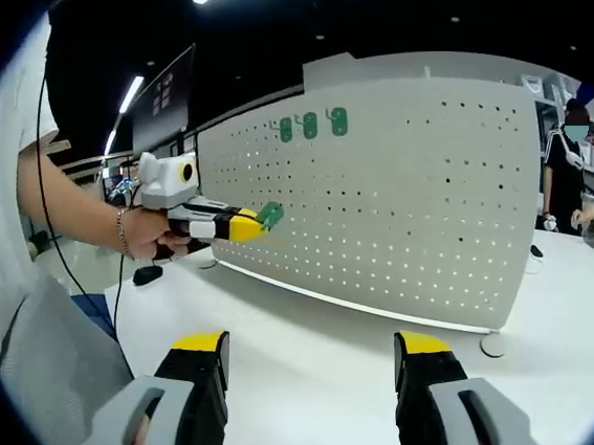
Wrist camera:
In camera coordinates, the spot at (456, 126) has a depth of 21 cm.
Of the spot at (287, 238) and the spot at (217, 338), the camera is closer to the spot at (217, 338).
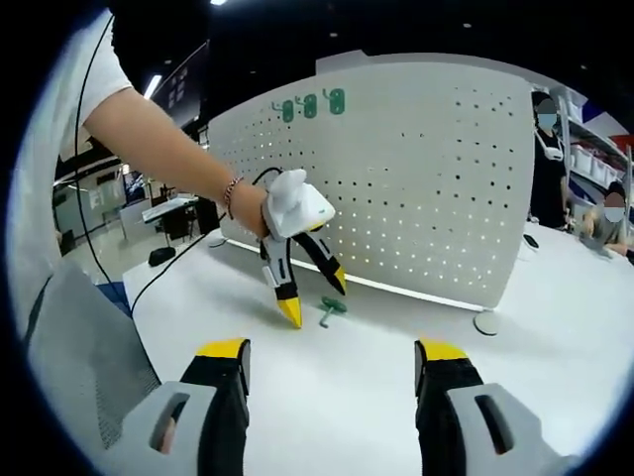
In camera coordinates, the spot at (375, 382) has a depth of 20 cm.
